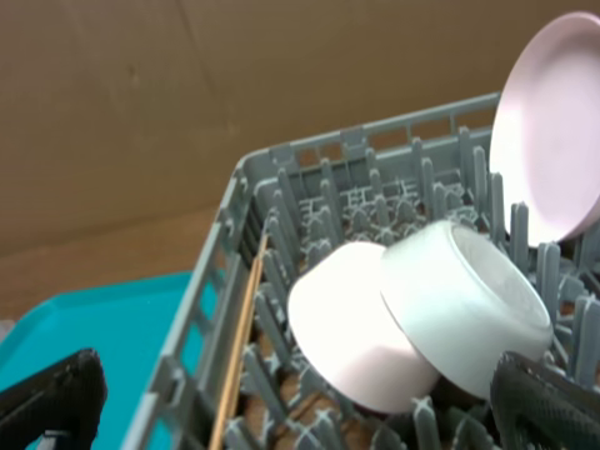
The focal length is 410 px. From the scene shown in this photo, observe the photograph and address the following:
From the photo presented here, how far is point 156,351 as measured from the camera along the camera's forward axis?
1.372ft

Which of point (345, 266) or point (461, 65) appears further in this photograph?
point (461, 65)

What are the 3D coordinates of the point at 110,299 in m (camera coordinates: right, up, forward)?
(-0.244, -0.096, 0.519)

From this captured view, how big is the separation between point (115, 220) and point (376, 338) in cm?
59.6

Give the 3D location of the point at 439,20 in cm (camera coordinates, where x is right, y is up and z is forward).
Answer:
(17.7, 26.0, 51.2)

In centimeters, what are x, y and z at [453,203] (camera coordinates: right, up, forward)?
(17.0, 2.4, 45.0)

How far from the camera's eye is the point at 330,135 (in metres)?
0.50

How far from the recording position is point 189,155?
628mm

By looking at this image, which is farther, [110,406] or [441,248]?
[110,406]

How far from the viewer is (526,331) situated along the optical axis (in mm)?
219

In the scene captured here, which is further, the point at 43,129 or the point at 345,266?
the point at 43,129

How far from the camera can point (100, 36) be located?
536 mm

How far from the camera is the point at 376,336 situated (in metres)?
0.24

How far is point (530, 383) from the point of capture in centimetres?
8.0

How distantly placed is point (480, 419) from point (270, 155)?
1.220 ft

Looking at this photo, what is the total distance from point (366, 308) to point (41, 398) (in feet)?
0.64

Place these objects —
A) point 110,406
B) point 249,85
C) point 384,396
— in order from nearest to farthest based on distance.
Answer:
point 384,396 → point 110,406 → point 249,85

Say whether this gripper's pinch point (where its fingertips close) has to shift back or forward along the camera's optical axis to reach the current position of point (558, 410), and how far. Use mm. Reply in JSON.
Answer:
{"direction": "back", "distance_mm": 23}

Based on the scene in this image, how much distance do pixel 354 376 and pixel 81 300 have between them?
43.1 cm

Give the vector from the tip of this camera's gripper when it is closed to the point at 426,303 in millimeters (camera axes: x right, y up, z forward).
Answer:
(73, -10, 136)

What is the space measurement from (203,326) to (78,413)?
0.24 metres

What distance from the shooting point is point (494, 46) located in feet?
1.72

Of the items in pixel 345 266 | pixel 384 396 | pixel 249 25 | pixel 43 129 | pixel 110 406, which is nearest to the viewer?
pixel 384 396

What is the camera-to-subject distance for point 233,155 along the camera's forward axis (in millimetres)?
625

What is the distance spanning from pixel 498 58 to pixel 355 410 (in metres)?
0.48

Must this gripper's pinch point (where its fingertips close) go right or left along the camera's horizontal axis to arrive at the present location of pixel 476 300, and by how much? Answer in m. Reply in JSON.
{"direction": "right", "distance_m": 0.097}

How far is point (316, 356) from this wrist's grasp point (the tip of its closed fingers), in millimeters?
154
